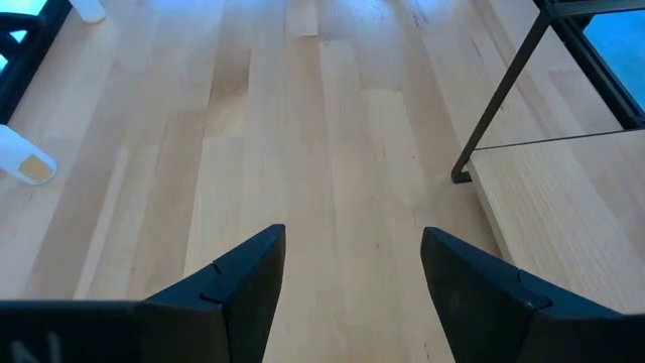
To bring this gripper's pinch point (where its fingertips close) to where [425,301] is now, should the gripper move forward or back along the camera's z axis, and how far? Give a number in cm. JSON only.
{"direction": "forward", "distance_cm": 16.4}

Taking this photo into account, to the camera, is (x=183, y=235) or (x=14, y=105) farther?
(x=14, y=105)

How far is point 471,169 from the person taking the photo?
29.4 cm

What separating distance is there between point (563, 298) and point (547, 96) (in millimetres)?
415

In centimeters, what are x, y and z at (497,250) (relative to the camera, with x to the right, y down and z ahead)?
(15.6, 6.0, 29.4)

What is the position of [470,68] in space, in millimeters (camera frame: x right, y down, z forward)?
(186, -149, 417)

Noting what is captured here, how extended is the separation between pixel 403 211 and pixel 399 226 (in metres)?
0.02

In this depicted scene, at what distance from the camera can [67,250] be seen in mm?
305

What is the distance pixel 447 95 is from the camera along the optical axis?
1.292 ft

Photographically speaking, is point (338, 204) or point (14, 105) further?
point (14, 105)

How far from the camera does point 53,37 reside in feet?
1.54

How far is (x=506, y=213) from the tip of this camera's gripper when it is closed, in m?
0.21

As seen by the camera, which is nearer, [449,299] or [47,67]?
[449,299]

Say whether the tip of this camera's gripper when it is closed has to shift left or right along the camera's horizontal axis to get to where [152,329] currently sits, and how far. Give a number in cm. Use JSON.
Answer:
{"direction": "left", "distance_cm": 3.0}

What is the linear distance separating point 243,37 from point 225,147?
194 millimetres

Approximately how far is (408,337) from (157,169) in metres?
0.30

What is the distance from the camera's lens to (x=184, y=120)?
38.4cm

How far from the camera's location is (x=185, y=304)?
5.7cm

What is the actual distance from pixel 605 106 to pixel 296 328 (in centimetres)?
42.4

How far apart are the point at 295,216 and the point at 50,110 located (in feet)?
1.13

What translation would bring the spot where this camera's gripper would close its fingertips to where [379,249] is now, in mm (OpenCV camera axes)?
(39, 41, 189)

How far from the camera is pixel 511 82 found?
0.22 metres

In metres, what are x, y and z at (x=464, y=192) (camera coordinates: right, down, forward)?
(0.139, 0.008, 0.326)

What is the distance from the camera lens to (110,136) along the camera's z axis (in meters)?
0.38

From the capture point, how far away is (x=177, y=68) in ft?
1.42

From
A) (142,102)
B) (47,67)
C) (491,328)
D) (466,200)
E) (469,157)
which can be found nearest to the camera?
(491,328)

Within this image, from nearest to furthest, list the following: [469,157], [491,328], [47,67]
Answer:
1. [491,328]
2. [469,157]
3. [47,67]
